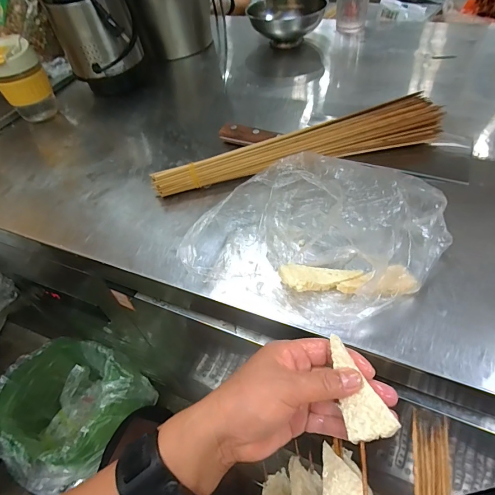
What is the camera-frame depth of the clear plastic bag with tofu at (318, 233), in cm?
35.8
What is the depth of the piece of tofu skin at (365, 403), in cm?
25.8
